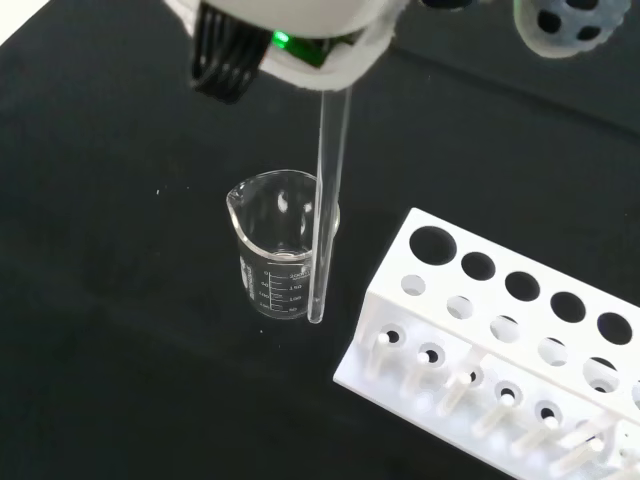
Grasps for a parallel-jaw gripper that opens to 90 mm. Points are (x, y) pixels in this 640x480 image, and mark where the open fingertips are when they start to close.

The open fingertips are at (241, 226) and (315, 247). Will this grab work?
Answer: No

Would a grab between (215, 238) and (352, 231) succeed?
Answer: Yes

